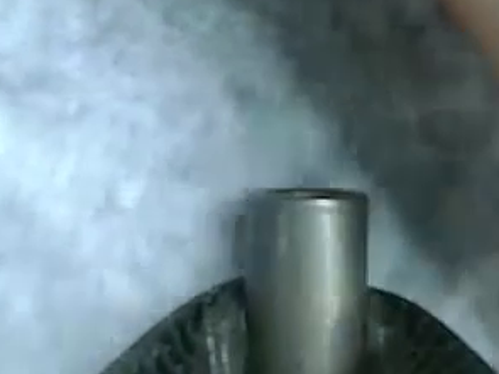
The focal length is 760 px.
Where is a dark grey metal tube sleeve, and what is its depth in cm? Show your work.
Location: (305, 266)
Edge pixels: (247, 317), (367, 313)
Span in pixels = √((367 − 247)² + (317 − 313)²) = 120 px
True span ≈ 1.7 cm
Depth = focal length × true span ÷ span in pixels = 760 × 1.7 ÷ 120 = 10.8 cm
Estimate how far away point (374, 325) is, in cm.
11.2
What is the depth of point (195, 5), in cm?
11.5
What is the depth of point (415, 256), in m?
0.126
